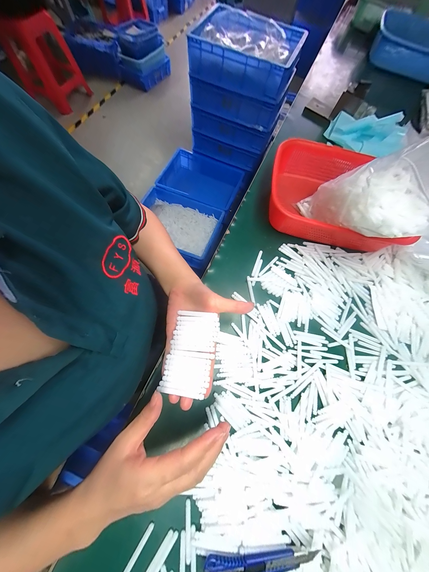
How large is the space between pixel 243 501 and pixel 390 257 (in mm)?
500

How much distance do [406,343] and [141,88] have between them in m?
2.48

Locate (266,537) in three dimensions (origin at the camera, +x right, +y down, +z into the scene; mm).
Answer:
(67, 321, 238)

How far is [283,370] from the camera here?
31.2cm

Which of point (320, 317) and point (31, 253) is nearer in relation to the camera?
point (31, 253)

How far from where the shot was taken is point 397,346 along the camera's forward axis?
13.32 inches

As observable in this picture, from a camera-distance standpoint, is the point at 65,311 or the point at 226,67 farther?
the point at 226,67

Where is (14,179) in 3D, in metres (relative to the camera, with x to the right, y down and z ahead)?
(-0.150, -0.079, 0.140)

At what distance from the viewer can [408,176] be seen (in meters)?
0.29

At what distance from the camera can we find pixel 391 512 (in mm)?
252

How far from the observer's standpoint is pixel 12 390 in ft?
0.43

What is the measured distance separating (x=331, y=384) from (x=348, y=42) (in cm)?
123.7

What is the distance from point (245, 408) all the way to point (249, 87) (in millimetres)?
1091

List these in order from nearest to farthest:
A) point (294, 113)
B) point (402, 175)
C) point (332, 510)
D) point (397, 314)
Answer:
1. point (332, 510)
2. point (402, 175)
3. point (397, 314)
4. point (294, 113)

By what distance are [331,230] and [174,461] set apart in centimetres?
39.9

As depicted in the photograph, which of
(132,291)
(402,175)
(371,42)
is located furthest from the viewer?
(371,42)

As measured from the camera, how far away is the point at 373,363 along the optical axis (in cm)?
32.7

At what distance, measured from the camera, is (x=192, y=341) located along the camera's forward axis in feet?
0.80

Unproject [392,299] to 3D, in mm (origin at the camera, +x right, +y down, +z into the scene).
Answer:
(346, 25, 362)

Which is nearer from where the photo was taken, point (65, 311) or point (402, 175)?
point (65, 311)

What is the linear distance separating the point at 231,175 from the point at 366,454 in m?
1.21

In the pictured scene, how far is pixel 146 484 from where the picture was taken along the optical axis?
165 millimetres

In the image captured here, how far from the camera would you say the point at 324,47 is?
0.65 meters
